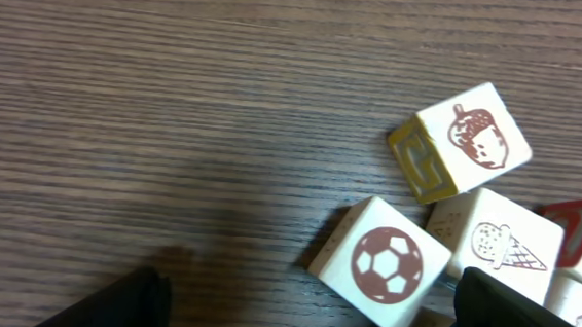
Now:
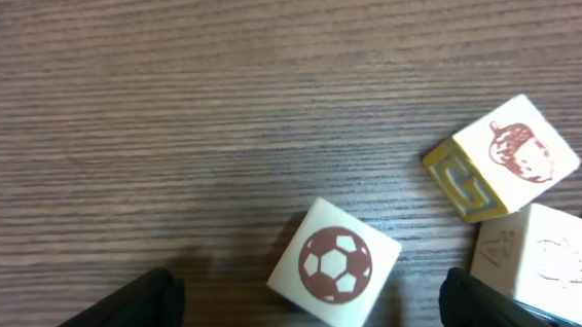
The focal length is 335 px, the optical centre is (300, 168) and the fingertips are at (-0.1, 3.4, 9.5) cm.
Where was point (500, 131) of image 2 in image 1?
[463, 114]
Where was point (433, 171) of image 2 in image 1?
[396, 149]
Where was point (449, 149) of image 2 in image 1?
[413, 127]
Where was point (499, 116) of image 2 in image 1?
[464, 100]
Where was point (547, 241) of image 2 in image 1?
[488, 224]
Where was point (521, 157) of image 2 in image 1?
[479, 142]
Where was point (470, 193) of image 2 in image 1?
[426, 174]
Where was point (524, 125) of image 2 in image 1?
[487, 112]
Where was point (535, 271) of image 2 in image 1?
[472, 251]
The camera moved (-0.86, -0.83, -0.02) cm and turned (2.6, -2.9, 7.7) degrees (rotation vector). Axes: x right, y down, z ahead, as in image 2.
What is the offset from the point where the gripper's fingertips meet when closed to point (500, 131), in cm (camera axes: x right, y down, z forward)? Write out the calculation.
Match in image 1: (463, 114)
Lens distortion: small
Without the rotation = (463, 114) rotated by (-2.6, 2.9, -7.7) degrees = (475, 105)
Disparity in y = 105 - 131 = -26 px
Pixels from centre = 105 - 168 = -63 px
Depth = (focal length * move down - pixels from centre * move ahead) / disparity = (335 * (-0.83) - (-63) * (-0.02)) / (-26) = (-278.05 - 1.26) / (-26) = -279.31 / (-26) = 10.7 cm
Right of the camera = (x - centre x) * depth / focal length = (500 - 300) * 10.7 / 335 = 6.4 cm
Down from the camera = (y - centre y) * depth / focal length = (131 - 168) * 10.7 / 335 = -1.2 cm
From the fingertips = (right, down, depth) - fingertips = (6.4, -1.2, 10.7) - (-0.1, 3.4, 9.5) = (6.5, -4.6, 1.2) cm
Between the fingers? no
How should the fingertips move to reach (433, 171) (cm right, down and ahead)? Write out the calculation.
Match in image 1: (396, 149)
Lens distortion: small
Without the rotation = (396, 149) rotated by (-2.6, 2.9, -7.7) degrees = (412, 150)
Disparity in x = 412 - 433 = -21 px
Pixels from centre = 412 - 300 = 112 px
Depth = (focal length * move right - pixels from centre * move ahead) / disparity = (335 * (-0.86) - 112 * (-0.02)) / (-21) = (-288.1 - (-2.24)) / (-21) = -285.86 / (-21) = 13.6 cm
Right of the camera = (x - centre x) * depth / focal length = (433 - 300) * 13.6 / 335 = 5.4 cm
Down from the camera = (y - centre y) * depth / focal length = (171 - 168) * 13.6 / 335 = 0.1 cm
From the fingertips = (right, down, depth) - fingertips = (5.4, 0.1, 13.6) - (-0.1, 3.4, 9.5) = (5.5, -3.3, 4.1) cm
Between the fingers? no
